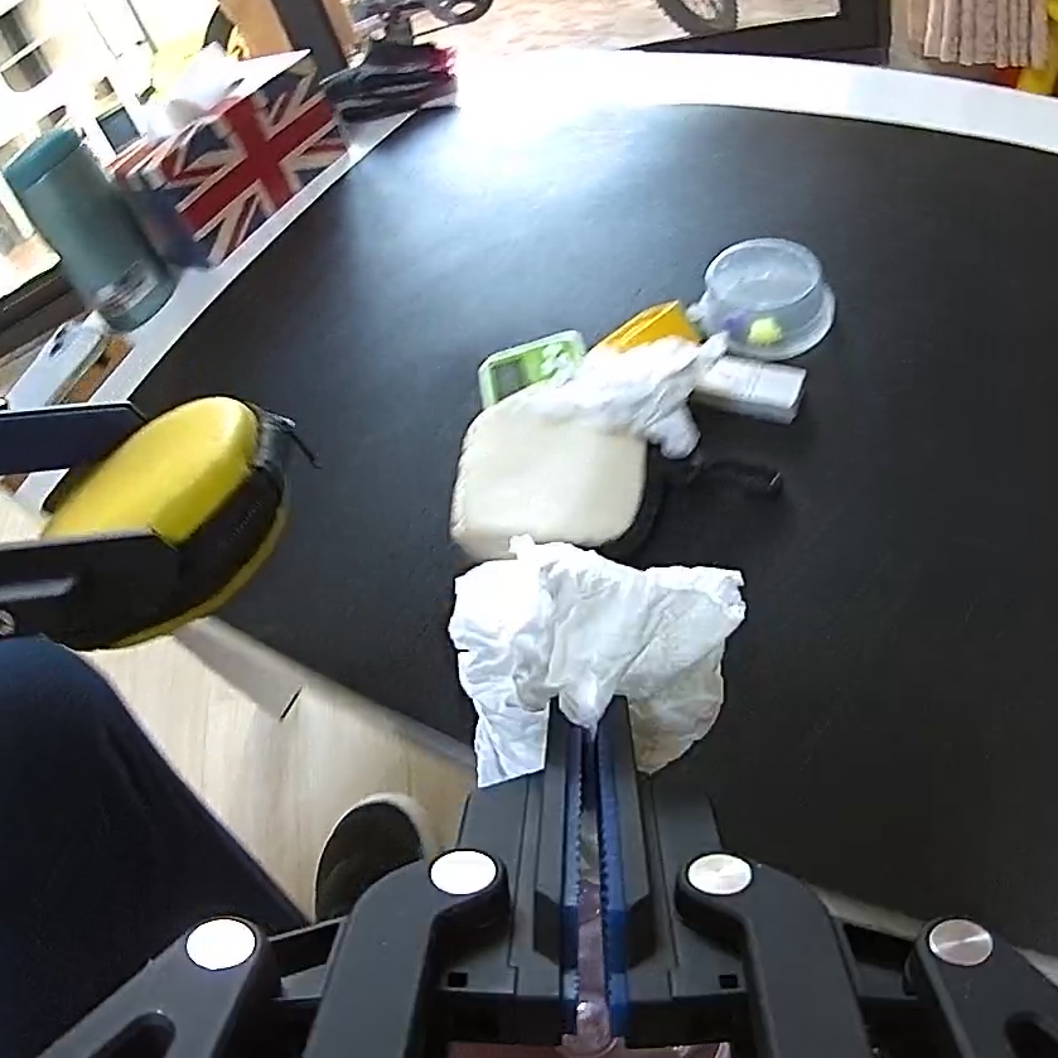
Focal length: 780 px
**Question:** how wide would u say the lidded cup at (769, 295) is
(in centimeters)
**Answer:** roughly 5.9 centimeters

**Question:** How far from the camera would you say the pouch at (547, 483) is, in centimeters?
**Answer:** The depth is 28.5 centimeters.

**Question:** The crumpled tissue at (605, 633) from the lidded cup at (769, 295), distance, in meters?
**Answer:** Approximately 0.238 meters.

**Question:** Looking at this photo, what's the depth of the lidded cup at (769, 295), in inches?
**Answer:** Around 12.2 inches.

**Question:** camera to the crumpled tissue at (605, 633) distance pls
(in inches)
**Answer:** Roughly 4.6 inches from the viewpoint.

